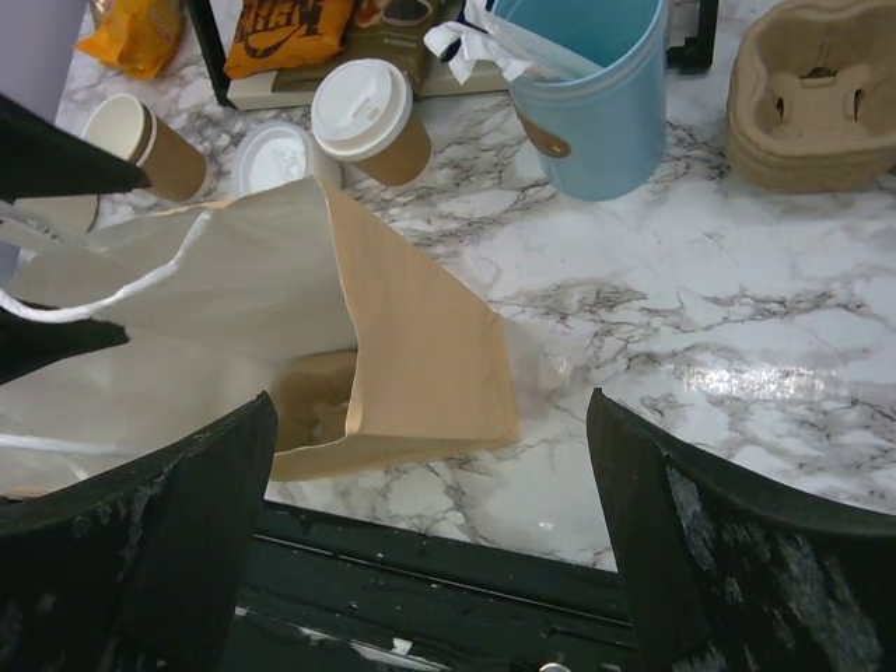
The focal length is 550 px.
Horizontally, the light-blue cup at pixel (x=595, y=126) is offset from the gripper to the right.
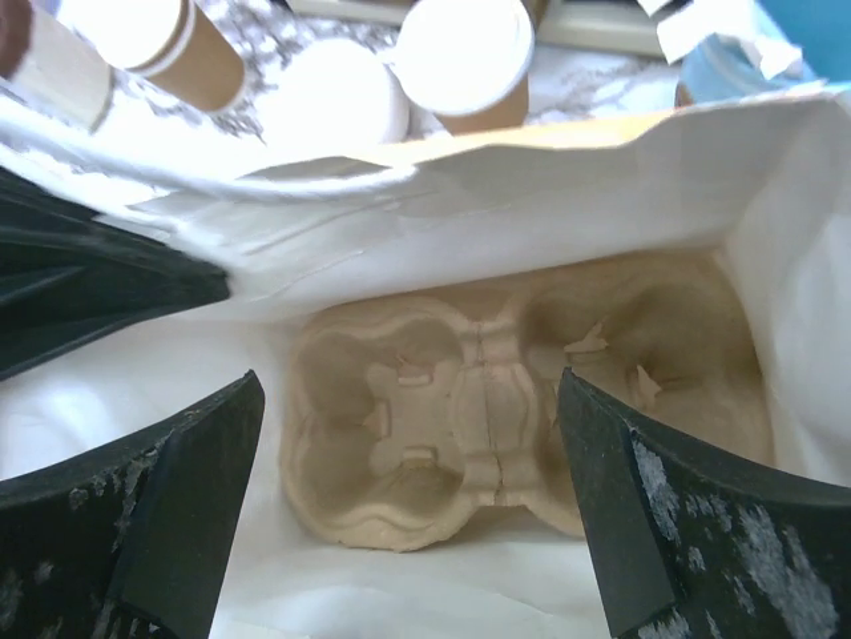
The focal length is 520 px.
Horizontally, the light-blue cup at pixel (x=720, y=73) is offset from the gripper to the right.
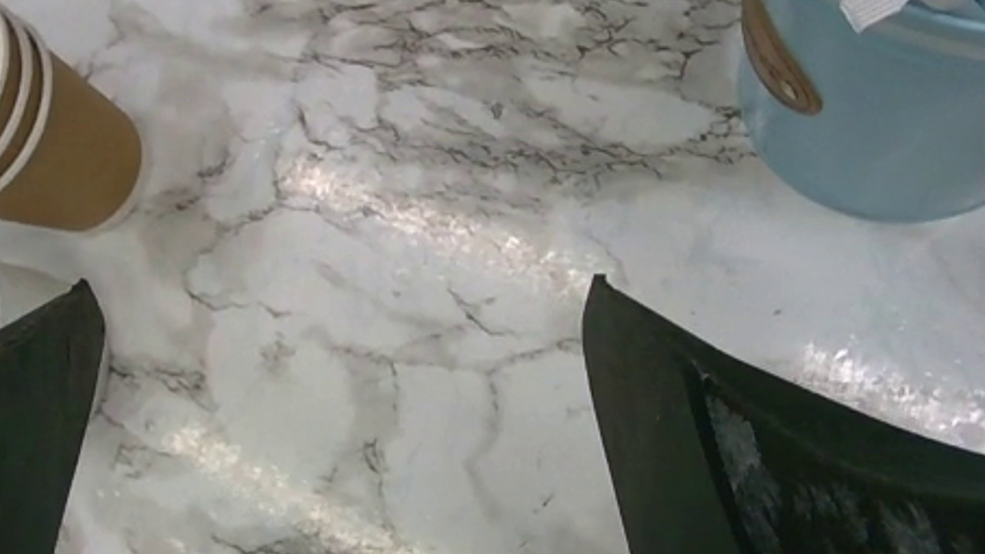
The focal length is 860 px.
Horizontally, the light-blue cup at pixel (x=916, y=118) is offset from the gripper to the right.
